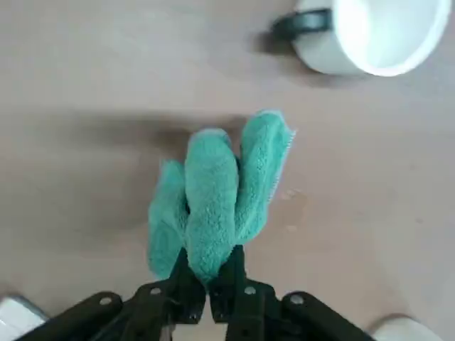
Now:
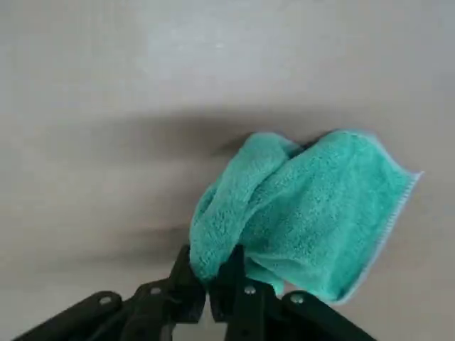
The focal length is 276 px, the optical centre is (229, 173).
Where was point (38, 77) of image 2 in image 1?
[146, 118]
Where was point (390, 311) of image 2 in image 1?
[313, 279]
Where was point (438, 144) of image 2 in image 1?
[348, 187]
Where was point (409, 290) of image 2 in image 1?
[324, 267]
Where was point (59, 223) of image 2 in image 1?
[129, 208]
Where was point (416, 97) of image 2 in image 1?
[342, 161]
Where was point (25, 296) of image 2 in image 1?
[89, 257]
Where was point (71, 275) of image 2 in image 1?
[126, 244]
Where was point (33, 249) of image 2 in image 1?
[106, 224]
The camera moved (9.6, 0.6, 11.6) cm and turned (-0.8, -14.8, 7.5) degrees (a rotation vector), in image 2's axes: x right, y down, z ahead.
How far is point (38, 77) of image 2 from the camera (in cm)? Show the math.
Match in image 1: (146, 118)
Lens distortion: small
Corrected for the turn = (146, 118) rotated by (0.8, 14.8, -7.5) degrees = (213, 123)
Parallax in x = 213 - 38 = 175 px
Pixels from centre = 213 - 229 = -16 px
Depth = (focal length * move right - pixels from centre * move ahead) / parallax = (276 * 9.6 - (-16) * 11.6) / 175 = (2649.6 - (-185.6)) / 175 = 2835.2 / 175 = 16.2 cm
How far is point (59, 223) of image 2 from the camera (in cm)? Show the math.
Match in image 1: (129, 208)
Lens distortion: small
Corrected for the turn = (129, 208) rotated by (0.8, 14.8, -7.5) degrees = (209, 210)
Parallax in x = 209 - 59 = 150 px
Pixels from centre = 209 - 229 = -20 px
Depth = (focal length * move right - pixels from centre * move ahead) / parallax = (276 * 9.6 - (-20) * 11.6) / 150 = (2649.6 - (-232)) / 150 = 2881.6 / 150 = 19.2 cm
